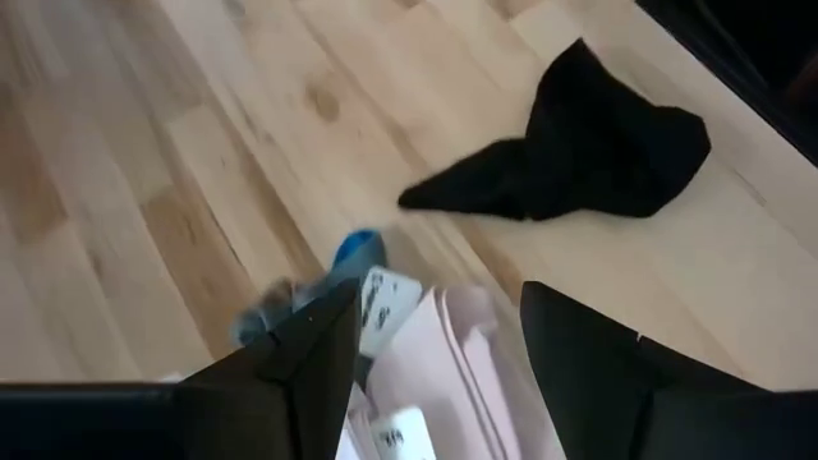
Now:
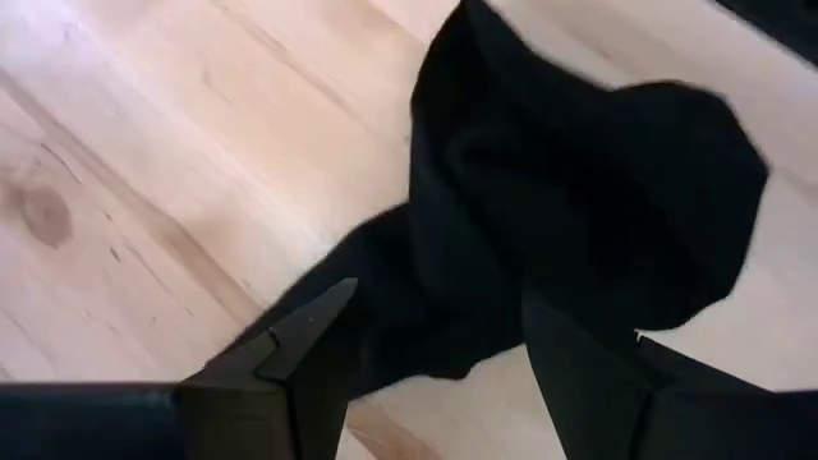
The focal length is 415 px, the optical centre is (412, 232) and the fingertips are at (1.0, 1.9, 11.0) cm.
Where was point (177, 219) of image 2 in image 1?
[398, 123]
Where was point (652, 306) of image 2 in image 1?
[635, 205]
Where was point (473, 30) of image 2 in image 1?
[579, 60]
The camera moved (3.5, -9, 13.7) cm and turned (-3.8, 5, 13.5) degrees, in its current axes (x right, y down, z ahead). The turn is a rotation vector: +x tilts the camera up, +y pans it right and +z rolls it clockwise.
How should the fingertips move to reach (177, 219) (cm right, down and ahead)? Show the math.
In image 1: (398, 123)
Lens distortion: small
Without the rotation = (398, 123) rotated by (3.8, -5, -13.5) degrees = (332, 103)
Shift in x = 332 - 177 = 155 px
Pixels from centre = 332 - 412 = -80 px
Depth = (focal length · move right - pixels from centre · move ahead) / shift = (415 · 3.5 - (-80) · 13.7) / 155 = (1452.5 - (-1096)) / 155 = 2548.5 / 155 = 16.4 cm
Right of the camera = (x - centre x) · depth / focal length = (177 - 412) · 16.4 / 415 = -9.3 cm
Down from the camera = (y - centre y) · depth / focal length = (219 - 232) · 16.4 / 415 = -0.5 cm
Offset = (right, down, depth) - fingertips = (-9.3, -0.5, 16.4) - (1.0, 1.9, 11.0) = (-10.3, -2.4, 5.4) cm
Between the fingers? no
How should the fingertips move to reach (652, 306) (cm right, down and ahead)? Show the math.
In image 1: (635, 205)
Lens distortion: small
Without the rotation = (635, 205) rotated by (3.8, -5, -13.5) degrees = (578, 133)
Shift in y = 133 - 306 = -173 px
Pixels from centre = 133 - 232 = -99 px
Depth = (focal length · move down - pixels from centre · move ahead) / shift = (415 · (-9) - (-99) · 13.7) / (-173) = (-3735 - (-1356.3)) / (-173) = -2378.7 / (-173) = 13.7 cm
Right of the camera = (x - centre x) · depth / focal length = (652 - 412) · 13.7 / 415 = 7.9 cm
Down from the camera = (y - centre y) · depth / focal length = (306 - 232) · 13.7 / 415 = 2.4 cm
Offset = (right, down, depth) - fingertips = (7.9, 2.4, 13.7) - (1.0, 1.9, 11.0) = (6.9, 0.5, 2.7) cm
Between the fingers? no
